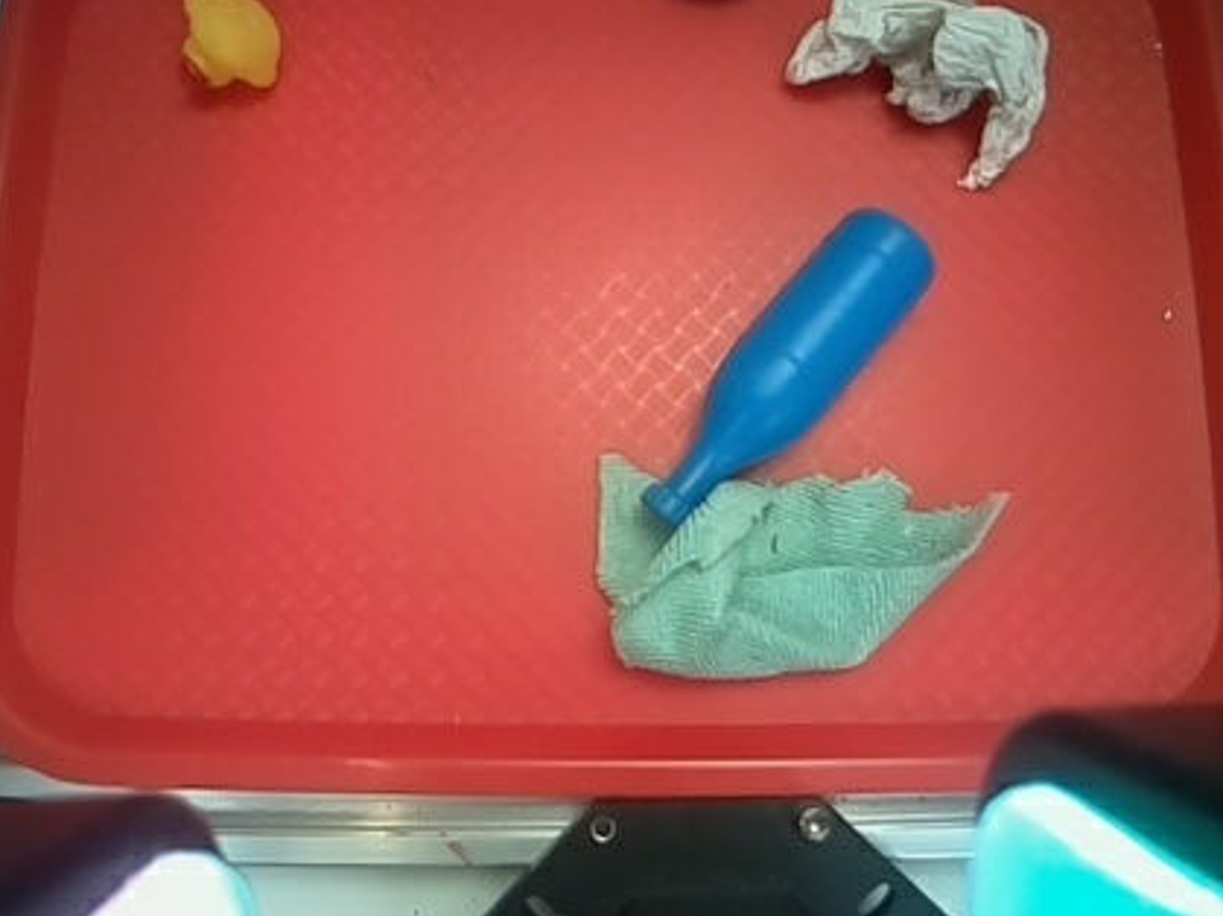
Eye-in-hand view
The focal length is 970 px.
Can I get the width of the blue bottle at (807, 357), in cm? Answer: 3.5 centimeters
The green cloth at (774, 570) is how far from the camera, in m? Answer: 0.298 meters
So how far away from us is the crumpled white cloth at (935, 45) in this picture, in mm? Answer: 307 millimeters
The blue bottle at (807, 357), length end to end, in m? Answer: 0.122 meters
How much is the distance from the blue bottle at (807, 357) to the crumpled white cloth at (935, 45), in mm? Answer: 113 millimeters
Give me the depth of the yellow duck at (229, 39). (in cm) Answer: 31.2 centimeters
